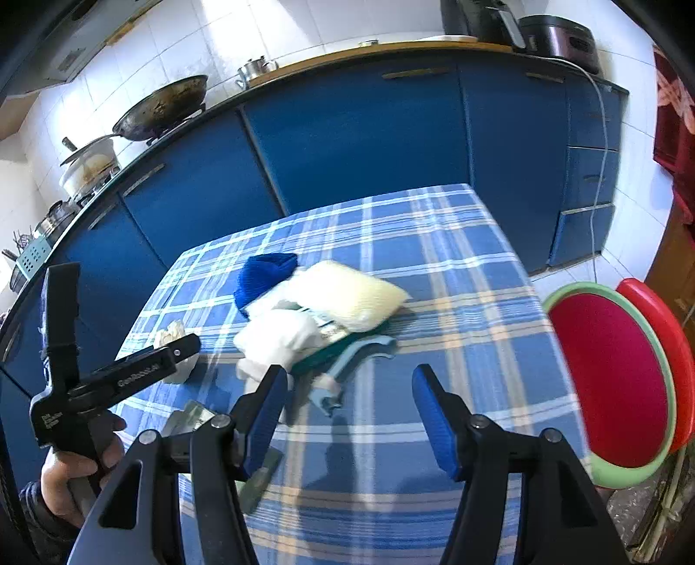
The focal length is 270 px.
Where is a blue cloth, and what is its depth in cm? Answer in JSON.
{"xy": [261, 271], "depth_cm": 23.6}
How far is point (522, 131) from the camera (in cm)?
47.1
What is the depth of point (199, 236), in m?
0.58
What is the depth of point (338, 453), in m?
0.15
